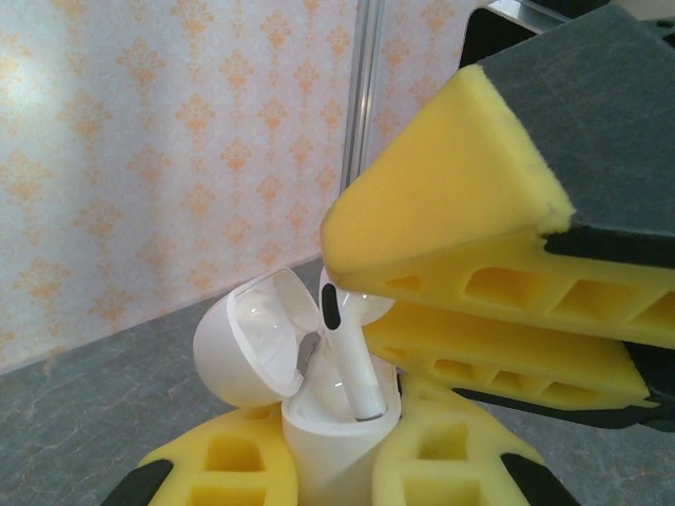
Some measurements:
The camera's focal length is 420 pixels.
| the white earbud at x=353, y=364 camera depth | 0.071 meters |
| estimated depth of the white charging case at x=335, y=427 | 0.065 meters |
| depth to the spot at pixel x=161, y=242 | 0.600 meters |
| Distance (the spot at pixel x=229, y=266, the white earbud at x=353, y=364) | 0.664 meters |
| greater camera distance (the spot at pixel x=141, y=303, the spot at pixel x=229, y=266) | the spot at pixel x=229, y=266 |
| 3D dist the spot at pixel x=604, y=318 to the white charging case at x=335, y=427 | 0.044 meters |
